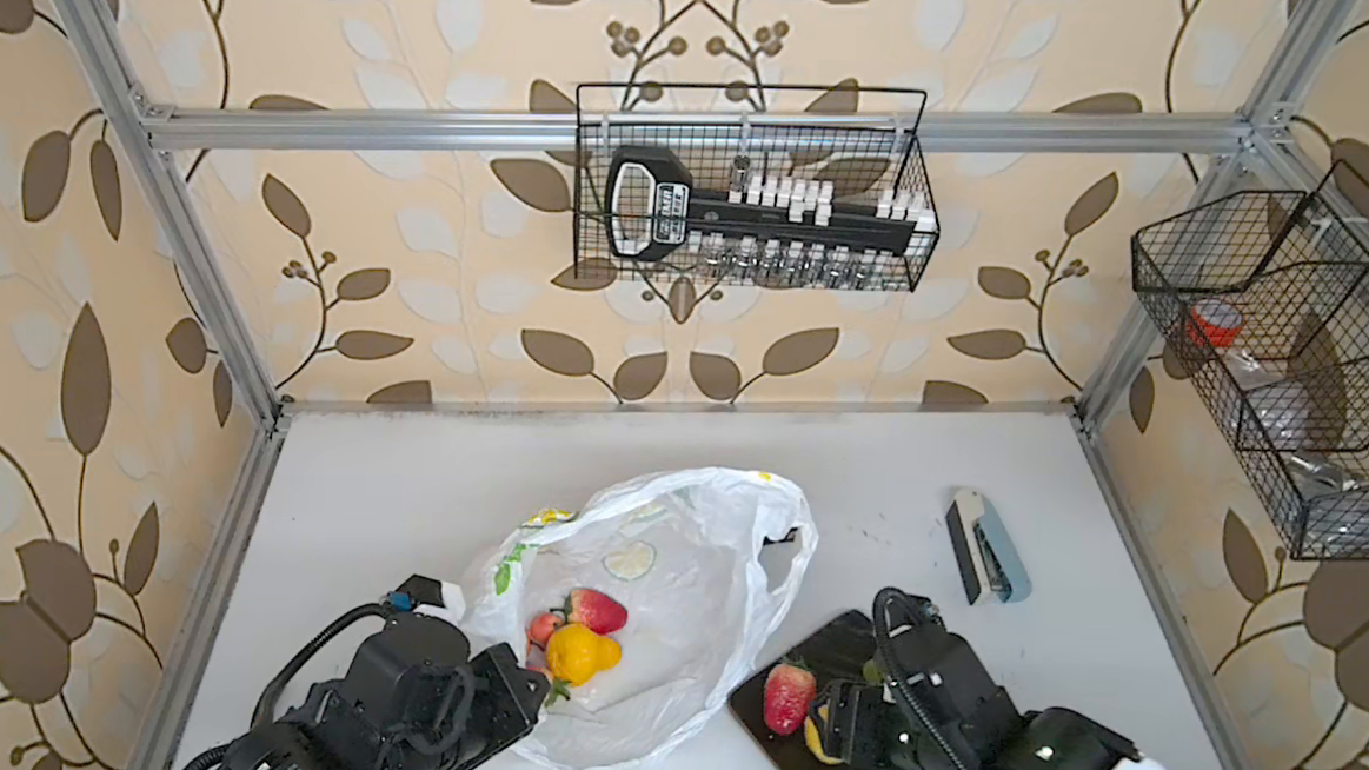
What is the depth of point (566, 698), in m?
0.933
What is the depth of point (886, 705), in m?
0.725
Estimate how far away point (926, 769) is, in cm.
65.7
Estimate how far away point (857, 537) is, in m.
1.094
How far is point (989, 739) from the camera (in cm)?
60.4
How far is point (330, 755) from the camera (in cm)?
53.1
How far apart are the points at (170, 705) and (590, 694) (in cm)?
49.3
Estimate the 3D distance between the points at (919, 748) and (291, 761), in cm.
44.9
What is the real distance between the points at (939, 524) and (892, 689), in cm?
52.5
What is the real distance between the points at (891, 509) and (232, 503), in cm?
88.6
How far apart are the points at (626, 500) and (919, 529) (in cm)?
50.3
